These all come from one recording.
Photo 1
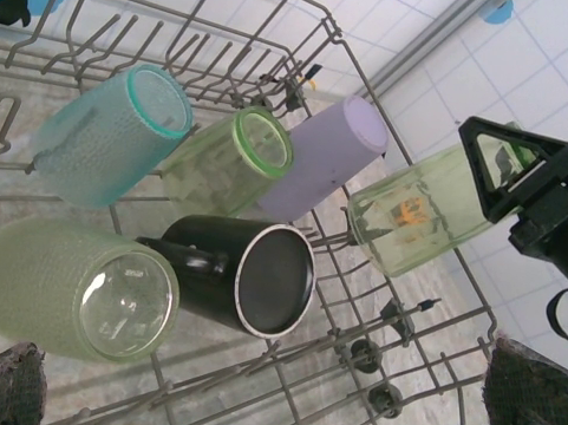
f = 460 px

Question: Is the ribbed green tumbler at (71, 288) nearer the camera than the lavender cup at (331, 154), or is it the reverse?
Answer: The ribbed green tumbler

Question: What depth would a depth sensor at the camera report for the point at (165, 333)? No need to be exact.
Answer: 234 mm

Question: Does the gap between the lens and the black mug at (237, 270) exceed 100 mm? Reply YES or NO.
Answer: YES

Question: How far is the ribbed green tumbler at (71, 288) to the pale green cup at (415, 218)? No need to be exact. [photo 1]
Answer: 260 mm

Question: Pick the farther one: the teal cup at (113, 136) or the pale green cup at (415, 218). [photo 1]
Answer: The pale green cup

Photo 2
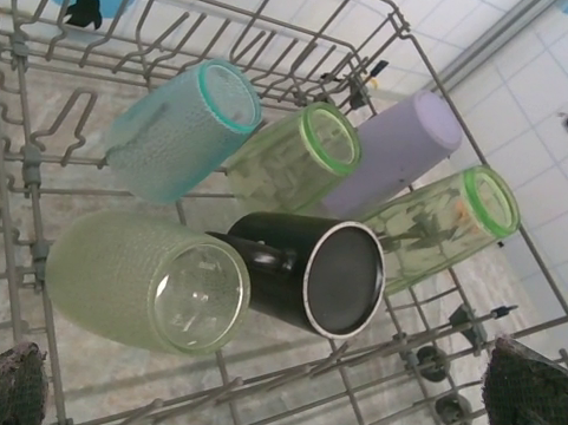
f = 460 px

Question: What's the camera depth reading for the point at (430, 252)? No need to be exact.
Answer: 373 mm

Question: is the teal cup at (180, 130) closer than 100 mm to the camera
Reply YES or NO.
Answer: NO

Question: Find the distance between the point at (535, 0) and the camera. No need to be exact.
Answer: 729 mm

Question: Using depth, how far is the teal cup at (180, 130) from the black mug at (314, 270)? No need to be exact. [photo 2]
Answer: 124 mm

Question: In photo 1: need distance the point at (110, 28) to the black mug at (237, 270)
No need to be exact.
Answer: 378 mm

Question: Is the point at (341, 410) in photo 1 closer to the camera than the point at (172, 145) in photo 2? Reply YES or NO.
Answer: NO

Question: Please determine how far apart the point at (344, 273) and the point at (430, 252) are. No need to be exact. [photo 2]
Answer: 98 mm

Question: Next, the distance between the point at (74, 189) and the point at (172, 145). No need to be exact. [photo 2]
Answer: 103 mm

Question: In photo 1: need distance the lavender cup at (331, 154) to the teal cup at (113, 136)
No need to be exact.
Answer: 197 mm

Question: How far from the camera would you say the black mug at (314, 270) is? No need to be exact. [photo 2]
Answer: 293 mm

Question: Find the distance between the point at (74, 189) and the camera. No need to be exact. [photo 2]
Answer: 348 mm

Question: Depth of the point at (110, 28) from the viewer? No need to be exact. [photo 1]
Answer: 520 mm

